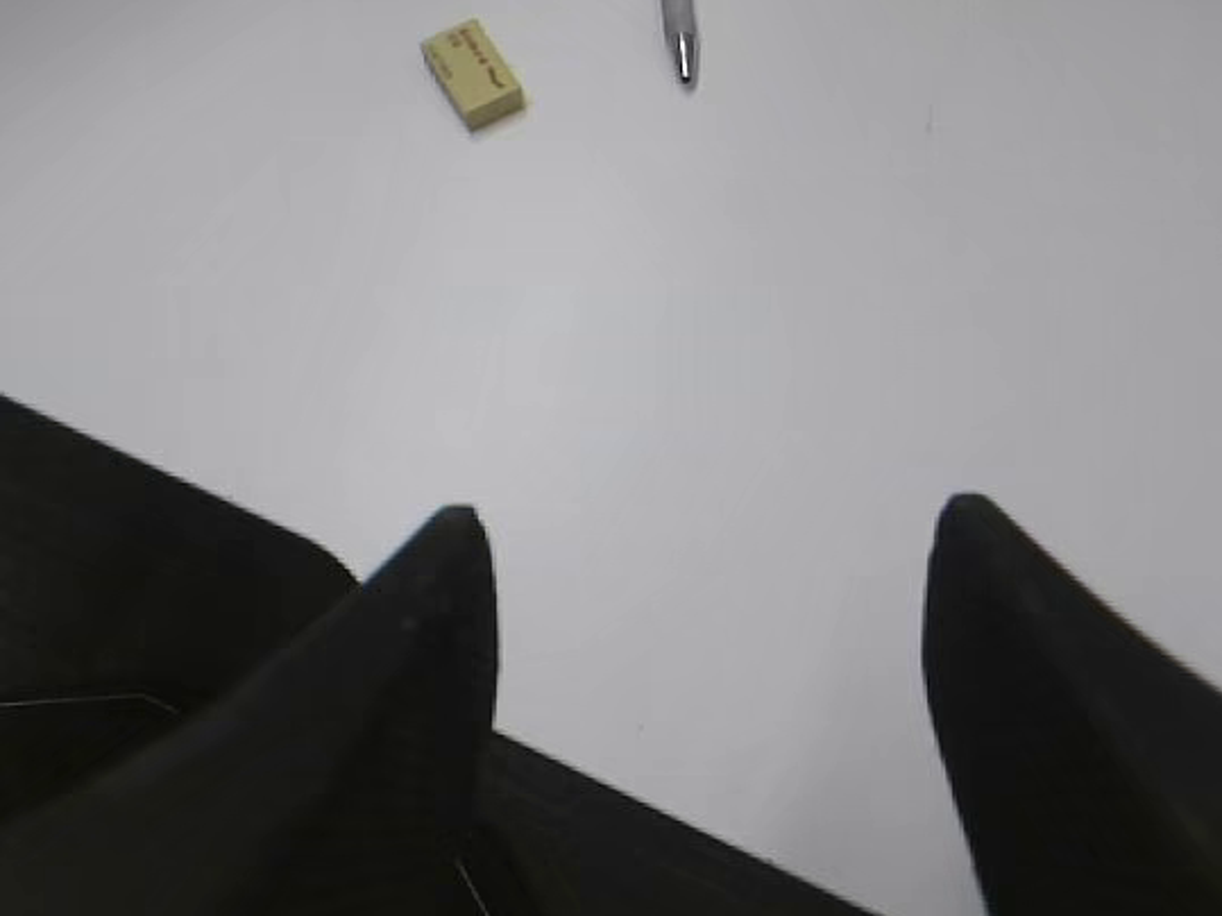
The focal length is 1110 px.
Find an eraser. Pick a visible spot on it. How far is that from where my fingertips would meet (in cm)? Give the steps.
Where the fingertips would meet: at (718, 585), depth ≈ 12.1 cm
Eraser: at (465, 64), depth ≈ 36.2 cm
Ahead = object depth − fingertip depth = 36.2 − 12.1 = 24.1 cm
Right of the fingertips ≈ -8.4 cm
Down from the fingertips ≈ -11.9 cm
Total distance = √(ahead² + right² + down²) = √(24.1² + (-8.4)² + (-11.9)²) = 28.2 cm
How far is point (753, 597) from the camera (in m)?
0.32
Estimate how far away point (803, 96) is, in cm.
37.8
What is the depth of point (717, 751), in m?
0.30
